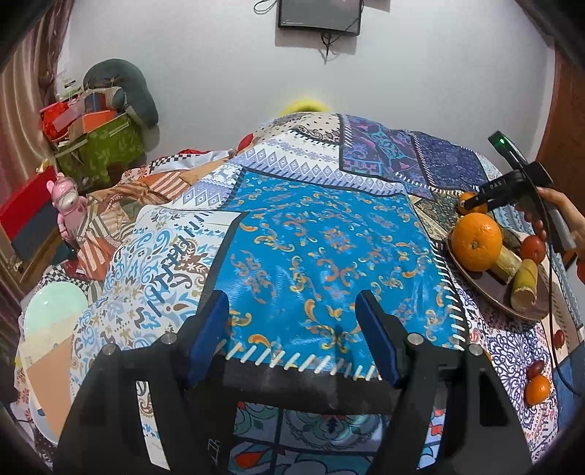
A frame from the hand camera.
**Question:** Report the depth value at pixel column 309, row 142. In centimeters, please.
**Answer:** Looks like 36.6 centimeters.

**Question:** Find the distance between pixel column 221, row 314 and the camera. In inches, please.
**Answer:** Somewhere near 3.9 inches.

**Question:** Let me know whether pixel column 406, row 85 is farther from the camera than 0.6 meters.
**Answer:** Yes.

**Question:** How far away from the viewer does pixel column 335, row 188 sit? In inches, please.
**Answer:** Looks like 12.2 inches.

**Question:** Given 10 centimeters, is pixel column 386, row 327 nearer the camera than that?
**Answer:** Yes.

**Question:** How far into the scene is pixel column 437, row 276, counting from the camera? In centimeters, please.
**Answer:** Roughly 19.1 centimeters from the viewpoint.

